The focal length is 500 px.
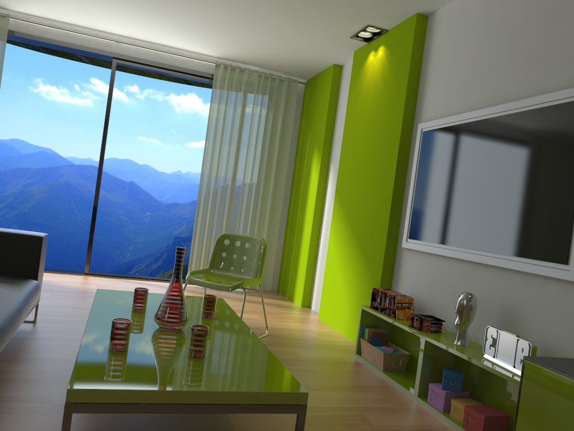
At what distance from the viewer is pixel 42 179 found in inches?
425

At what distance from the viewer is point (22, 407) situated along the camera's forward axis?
2.14 meters

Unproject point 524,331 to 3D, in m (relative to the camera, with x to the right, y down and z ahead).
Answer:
(1.23, 0.60, 2.57)

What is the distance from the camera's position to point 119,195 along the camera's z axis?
11446mm

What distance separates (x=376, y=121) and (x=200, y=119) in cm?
823

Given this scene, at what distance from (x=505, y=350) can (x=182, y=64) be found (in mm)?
4659

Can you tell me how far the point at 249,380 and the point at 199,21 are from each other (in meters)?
3.73

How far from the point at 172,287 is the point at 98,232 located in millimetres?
9692

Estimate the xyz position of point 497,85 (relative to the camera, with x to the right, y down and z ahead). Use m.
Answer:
(1.27, -0.79, 3.00)

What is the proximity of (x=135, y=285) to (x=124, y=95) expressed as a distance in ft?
23.9

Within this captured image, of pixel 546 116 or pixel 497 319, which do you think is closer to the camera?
pixel 546 116

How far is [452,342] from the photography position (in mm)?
2813

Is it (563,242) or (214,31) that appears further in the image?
(214,31)

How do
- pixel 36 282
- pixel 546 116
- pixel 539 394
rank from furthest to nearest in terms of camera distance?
pixel 36 282 → pixel 546 116 → pixel 539 394

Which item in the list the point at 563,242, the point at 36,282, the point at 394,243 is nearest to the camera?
the point at 563,242

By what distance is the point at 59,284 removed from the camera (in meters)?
4.84

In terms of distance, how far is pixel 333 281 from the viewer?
4643 mm

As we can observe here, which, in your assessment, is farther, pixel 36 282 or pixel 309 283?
pixel 309 283

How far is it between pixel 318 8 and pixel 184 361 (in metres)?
3.07

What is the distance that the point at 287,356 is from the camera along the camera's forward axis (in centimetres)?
343

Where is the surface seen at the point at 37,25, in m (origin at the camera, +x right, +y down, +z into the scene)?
(-2.63, -2.00, 5.24)

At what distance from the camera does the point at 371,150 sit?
4.24m

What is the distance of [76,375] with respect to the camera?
1657mm
